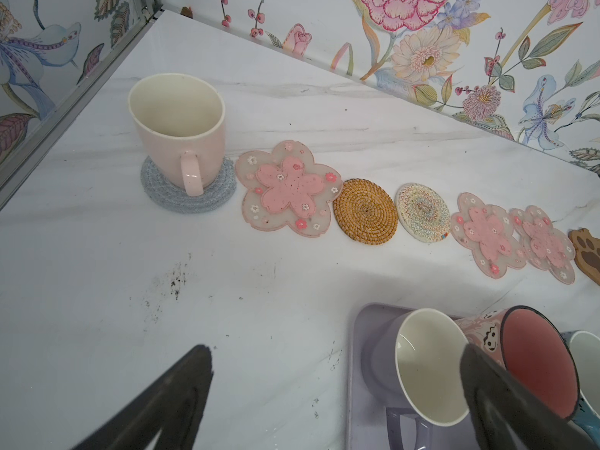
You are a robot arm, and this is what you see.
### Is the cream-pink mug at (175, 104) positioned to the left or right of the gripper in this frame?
Left

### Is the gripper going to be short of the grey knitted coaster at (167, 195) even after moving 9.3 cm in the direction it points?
Yes

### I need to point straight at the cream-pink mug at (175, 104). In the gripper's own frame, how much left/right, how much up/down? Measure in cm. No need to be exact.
17 cm left, 6 cm up

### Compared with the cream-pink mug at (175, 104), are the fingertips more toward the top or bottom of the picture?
Bottom

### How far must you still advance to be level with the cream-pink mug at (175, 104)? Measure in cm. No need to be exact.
About 24 cm

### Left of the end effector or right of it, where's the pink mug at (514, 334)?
Right

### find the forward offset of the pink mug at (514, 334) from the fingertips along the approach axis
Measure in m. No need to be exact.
About 0.13 m

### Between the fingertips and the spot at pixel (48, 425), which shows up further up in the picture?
The fingertips

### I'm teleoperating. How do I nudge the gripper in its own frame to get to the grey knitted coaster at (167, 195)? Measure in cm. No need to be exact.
20 cm left, 3 cm down, 22 cm forward

